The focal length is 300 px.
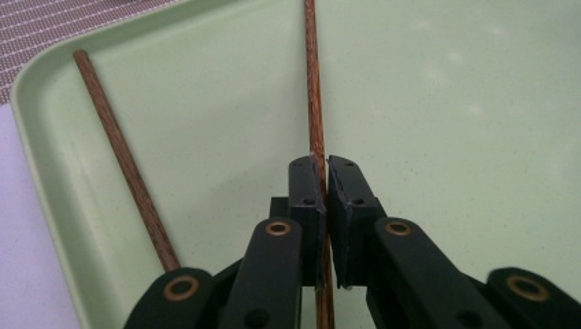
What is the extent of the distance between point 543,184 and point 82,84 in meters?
0.247

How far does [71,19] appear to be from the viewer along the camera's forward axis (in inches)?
7.51

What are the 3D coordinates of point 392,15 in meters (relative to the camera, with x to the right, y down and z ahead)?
(0.070, -0.103, 0.205)

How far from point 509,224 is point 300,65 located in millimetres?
135

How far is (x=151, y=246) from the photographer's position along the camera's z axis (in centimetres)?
12.3

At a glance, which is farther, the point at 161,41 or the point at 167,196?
the point at 161,41

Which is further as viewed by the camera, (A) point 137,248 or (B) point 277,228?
(A) point 137,248

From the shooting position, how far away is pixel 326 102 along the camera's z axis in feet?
0.543

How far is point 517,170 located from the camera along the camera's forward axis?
0.492 feet

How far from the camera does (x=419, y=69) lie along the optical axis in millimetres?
182

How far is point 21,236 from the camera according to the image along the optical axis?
12.4 cm

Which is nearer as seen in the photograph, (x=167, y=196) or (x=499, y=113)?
(x=167, y=196)

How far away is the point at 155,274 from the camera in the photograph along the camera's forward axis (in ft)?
0.388

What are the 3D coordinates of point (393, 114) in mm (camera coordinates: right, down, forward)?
(57, -28, 163)

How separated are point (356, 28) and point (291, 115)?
0.087 m

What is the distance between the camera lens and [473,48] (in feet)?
0.634

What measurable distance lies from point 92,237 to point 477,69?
0.744ft
